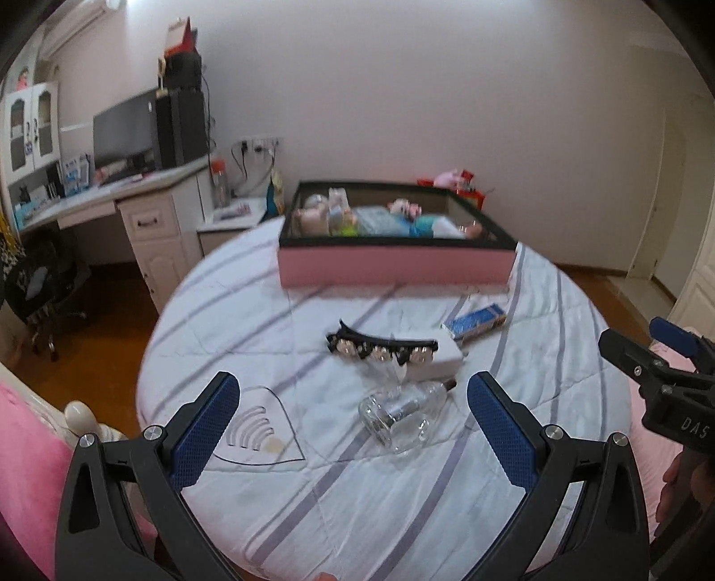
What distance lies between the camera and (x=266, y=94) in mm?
1074

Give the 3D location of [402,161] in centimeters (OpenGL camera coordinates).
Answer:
(28.2, 71.5, -134.5)

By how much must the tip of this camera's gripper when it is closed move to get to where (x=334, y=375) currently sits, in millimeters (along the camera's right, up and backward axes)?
(-12, -26, -69)

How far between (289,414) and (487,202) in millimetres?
1726

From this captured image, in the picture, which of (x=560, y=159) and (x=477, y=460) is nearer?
(x=477, y=460)

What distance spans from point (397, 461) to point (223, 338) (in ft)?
0.559

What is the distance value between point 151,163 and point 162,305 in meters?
0.754

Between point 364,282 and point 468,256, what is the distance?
0.402 feet

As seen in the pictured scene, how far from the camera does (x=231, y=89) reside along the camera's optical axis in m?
1.025

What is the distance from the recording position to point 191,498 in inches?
4.45

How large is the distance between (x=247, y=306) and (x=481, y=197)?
1.372 meters

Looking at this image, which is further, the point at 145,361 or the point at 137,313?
the point at 137,313

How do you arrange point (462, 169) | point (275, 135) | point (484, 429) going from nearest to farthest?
1. point (484, 429)
2. point (275, 135)
3. point (462, 169)

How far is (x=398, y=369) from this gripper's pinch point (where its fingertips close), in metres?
0.077

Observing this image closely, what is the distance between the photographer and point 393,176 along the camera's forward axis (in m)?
1.393

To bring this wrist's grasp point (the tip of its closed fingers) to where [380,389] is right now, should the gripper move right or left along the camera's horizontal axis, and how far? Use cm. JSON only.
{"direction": "right", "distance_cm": 2.2}

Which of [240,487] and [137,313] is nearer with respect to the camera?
[240,487]

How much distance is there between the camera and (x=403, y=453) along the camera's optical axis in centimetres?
14.9

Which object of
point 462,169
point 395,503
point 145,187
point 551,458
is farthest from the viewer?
point 462,169

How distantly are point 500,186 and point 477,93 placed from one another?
0.598 m

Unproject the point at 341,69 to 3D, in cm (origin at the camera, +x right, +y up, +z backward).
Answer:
(-4.5, 111.2, -103.1)

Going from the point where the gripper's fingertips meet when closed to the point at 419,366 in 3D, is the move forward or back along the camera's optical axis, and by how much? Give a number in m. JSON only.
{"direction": "forward", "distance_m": 0.055}

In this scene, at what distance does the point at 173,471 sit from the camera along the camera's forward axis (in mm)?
53

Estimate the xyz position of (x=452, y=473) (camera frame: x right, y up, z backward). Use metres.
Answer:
(0.063, -0.110, -0.135)

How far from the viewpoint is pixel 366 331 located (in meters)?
0.239

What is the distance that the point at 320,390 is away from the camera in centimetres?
18.7

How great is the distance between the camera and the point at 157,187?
80.6 centimetres
